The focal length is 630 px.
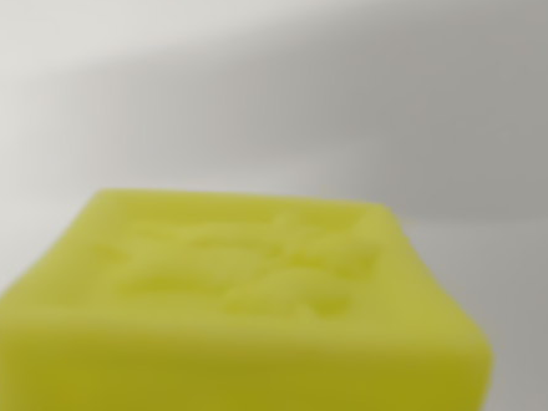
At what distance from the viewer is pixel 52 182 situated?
20.7 cm

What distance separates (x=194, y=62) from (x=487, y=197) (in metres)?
0.106

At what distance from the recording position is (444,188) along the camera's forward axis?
21.4cm

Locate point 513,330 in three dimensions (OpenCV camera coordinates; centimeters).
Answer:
(8.5, 4.4, 23.0)

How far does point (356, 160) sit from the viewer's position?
210 mm

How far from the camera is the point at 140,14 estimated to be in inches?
7.61

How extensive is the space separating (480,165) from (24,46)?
151 mm

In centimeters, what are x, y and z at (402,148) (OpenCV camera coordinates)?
(4.2, -1.9, 21.0)

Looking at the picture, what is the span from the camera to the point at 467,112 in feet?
0.681

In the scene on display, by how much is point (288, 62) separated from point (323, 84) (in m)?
0.013

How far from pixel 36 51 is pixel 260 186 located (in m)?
0.083

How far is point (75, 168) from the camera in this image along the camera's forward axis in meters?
0.206

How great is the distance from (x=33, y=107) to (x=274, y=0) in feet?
0.275

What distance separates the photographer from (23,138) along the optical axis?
202 millimetres

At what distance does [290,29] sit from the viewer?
197 millimetres

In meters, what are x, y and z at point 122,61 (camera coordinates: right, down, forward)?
(-0.048, -0.045, 0.197)

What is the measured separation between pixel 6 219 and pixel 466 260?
6.20 inches

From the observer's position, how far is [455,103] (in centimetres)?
20.6
